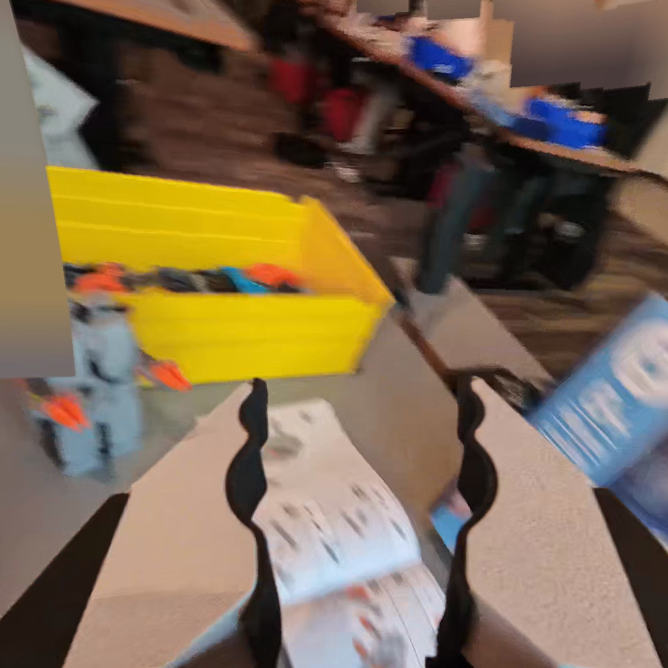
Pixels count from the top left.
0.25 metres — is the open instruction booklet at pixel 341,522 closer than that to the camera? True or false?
False
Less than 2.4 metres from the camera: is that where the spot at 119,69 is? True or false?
True
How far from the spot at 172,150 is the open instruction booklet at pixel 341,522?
About 2.95 metres
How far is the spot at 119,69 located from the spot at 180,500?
About 1.70 metres
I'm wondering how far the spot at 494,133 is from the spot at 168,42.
About 1.35 metres
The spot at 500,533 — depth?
About 0.08 metres
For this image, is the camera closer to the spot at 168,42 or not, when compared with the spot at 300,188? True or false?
True
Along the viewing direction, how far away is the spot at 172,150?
About 2.95 metres
